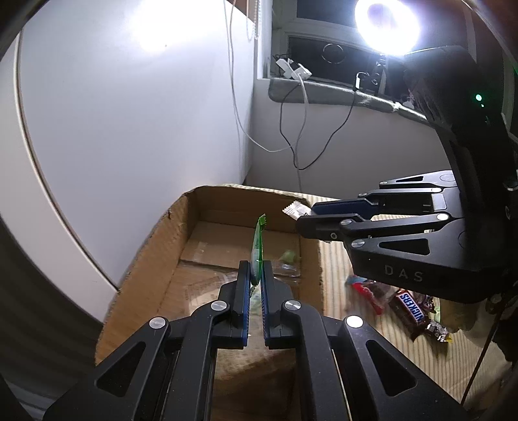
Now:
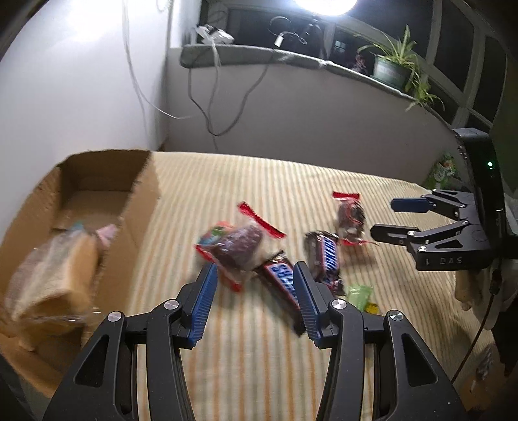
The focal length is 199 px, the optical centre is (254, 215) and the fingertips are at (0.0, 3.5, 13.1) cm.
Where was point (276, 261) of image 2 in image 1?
[402, 291]
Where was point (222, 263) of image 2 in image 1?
[375, 295]
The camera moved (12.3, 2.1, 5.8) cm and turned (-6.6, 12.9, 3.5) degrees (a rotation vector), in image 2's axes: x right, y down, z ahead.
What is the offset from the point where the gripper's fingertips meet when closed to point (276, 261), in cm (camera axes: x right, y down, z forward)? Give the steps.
Match in image 1: (402, 291)
Lens distortion: too large to triangulate
Estimated depth ≈ 17.1 cm
Right of the camera = (x - centre x) * depth / focal length = (276 - 254) * 17.1 / 199 = 1.9 cm
Down from the camera = (y - centre y) * depth / focal length = (261 - 215) * 17.1 / 199 = 4.0 cm
Offset = (right, down, depth) - fingertips = (1.9, 4.0, 17.1) - (0.0, 3.5, 13.1) = (1.9, 0.5, 4.0) cm
Would the fingertips close on that exact spot? no
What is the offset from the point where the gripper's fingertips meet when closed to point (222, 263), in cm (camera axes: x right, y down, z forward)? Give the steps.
Match in image 1: (375, 295)
Lens distortion: too large to triangulate
Estimated depth ≈ 15.9 cm
Right of the camera ≈ -2.6 cm
Down from the camera ≈ 4.0 cm
Offset = (right, down, depth) - fingertips = (-2.6, 4.0, 15.9) - (0.0, 3.5, 13.1) = (-2.6, 0.5, 2.8) cm
Would the fingertips close on that exact spot? no
